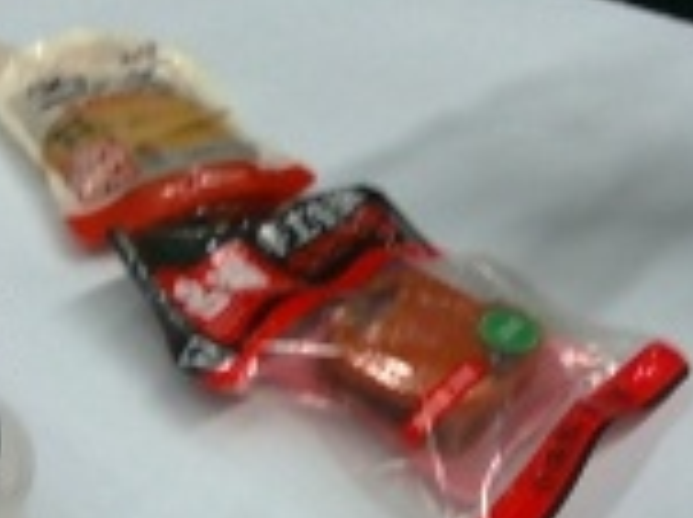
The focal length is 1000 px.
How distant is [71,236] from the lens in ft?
1.139

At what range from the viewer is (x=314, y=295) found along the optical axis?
29.6 centimetres

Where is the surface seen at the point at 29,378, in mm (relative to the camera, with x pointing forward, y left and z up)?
(286, 90, -34)

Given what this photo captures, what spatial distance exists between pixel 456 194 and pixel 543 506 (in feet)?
0.551

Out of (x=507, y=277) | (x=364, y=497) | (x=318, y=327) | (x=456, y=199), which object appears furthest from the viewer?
(x=456, y=199)

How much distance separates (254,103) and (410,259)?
157 millimetres

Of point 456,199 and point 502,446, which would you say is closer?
point 502,446

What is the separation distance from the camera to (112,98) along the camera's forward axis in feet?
1.311

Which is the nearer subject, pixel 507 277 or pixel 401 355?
pixel 401 355

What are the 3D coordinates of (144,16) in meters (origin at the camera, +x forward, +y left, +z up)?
(0.520, 0.105, 0.127)

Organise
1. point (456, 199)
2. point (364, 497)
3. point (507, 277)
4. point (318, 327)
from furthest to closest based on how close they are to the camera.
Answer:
point (456, 199) → point (507, 277) → point (318, 327) → point (364, 497)

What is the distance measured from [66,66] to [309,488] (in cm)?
25.6

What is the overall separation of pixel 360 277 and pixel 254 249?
0.038 metres

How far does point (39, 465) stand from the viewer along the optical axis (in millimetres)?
259

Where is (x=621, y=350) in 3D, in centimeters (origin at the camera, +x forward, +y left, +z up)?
(30.3, -8.4, -2.8)

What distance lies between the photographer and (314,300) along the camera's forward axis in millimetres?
294

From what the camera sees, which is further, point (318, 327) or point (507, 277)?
point (507, 277)

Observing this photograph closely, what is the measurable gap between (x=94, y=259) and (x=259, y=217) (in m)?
0.057

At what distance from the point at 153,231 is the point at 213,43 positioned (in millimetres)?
205

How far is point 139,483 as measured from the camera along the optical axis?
0.841ft

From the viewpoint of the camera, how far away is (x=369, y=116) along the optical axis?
0.442 metres

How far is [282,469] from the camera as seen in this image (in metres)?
0.264

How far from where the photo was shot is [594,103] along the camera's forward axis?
47.2 cm
